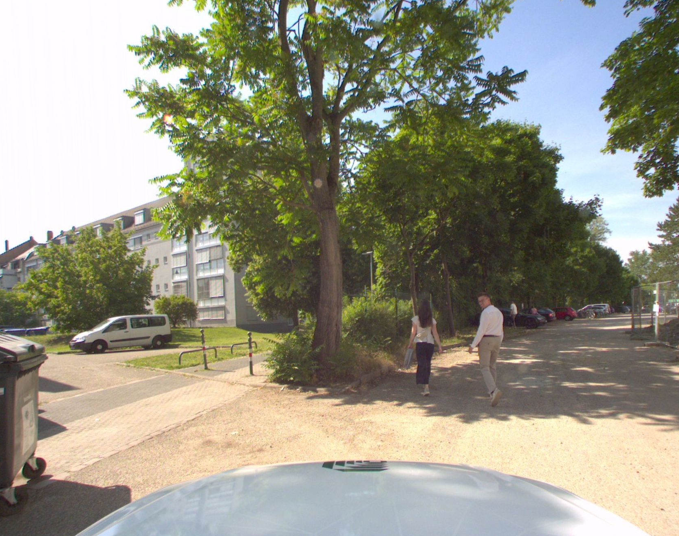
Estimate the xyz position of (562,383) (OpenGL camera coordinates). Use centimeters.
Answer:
(420, -215, -716)

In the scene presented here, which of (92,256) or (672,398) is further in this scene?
(92,256)

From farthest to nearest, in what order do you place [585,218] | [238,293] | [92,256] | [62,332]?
[238,293], [62,332], [92,256], [585,218]

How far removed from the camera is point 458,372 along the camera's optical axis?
8832 mm

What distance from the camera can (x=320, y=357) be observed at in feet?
26.6

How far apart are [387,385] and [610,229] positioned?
79866 millimetres

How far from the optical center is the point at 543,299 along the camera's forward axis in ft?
163

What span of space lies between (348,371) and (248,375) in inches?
107

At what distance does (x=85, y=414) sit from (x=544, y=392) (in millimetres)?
7592

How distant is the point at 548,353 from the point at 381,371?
236 inches

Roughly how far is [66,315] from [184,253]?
56.9 feet

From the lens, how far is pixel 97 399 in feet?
23.7

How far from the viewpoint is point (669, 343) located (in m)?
11.8

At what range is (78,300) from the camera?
94.5 ft

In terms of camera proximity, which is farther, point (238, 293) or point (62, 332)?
point (238, 293)

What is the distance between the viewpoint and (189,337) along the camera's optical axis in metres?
28.3

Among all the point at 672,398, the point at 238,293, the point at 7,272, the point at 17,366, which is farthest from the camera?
the point at 7,272

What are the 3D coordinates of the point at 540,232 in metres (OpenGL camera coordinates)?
(9.89, 1.69, -19.54)

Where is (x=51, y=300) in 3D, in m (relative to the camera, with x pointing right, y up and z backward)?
(-19.45, -2.23, -27.16)

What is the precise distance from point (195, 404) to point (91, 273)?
25.6 metres

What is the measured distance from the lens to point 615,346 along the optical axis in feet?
40.8

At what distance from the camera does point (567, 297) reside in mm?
54023

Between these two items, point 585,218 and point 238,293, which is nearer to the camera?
point 585,218
